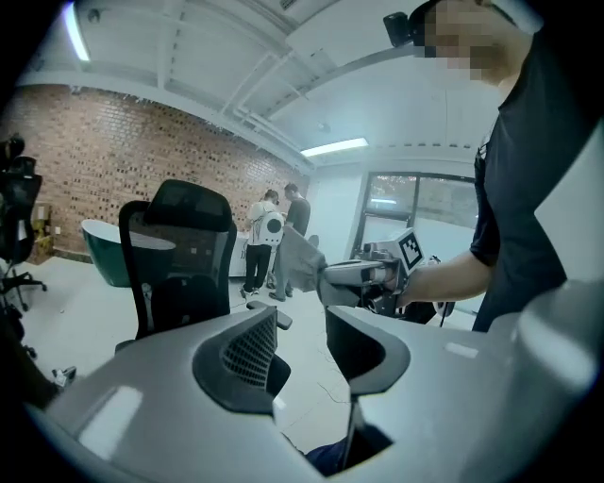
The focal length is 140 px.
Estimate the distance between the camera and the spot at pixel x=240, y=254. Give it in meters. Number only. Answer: 2.11
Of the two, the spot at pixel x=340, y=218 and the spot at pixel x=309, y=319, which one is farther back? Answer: spot at pixel x=340, y=218
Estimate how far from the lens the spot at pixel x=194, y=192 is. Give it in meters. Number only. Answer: 0.48
